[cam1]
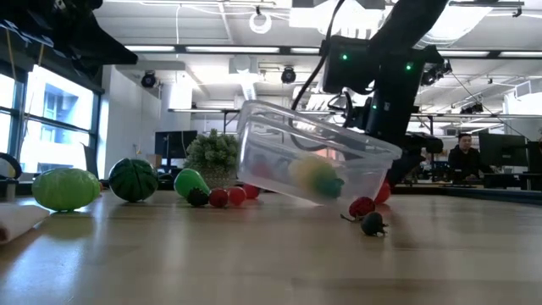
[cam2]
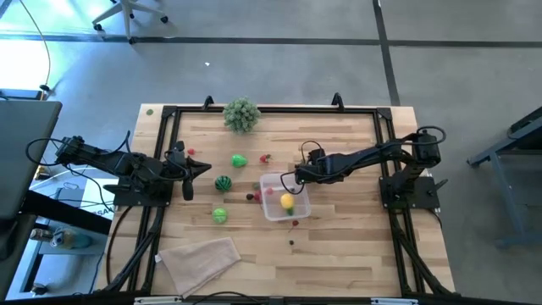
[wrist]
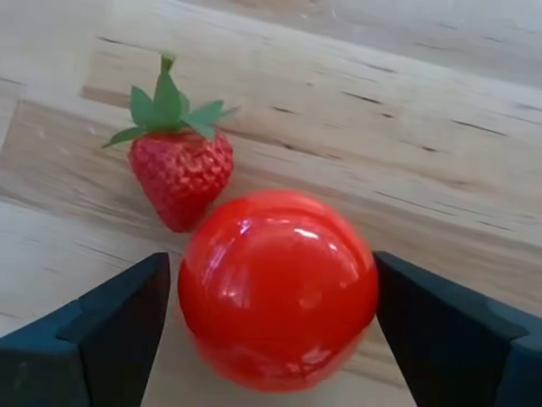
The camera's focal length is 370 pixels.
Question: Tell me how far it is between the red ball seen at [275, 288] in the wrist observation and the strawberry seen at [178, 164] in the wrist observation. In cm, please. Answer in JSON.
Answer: {"value_cm": 4.3}

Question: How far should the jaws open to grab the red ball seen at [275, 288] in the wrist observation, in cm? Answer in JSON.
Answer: {"value_cm": 4.7}

